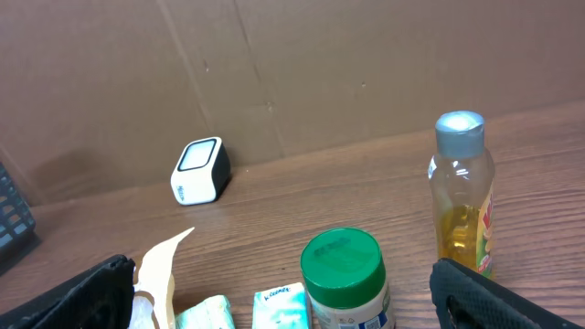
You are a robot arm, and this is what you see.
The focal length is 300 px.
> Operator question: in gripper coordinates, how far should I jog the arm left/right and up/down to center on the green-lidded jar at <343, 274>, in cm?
Right 3.9 cm / down 9.5 cm
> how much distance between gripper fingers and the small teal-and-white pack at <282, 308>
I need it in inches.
Approximately 8.2 in
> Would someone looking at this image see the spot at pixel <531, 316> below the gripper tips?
Yes
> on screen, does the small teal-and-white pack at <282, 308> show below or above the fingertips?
Below
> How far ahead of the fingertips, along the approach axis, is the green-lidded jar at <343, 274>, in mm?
Approximately 94 mm
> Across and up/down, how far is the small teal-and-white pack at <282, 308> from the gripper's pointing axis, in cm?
Left 0.7 cm / down 16.8 cm
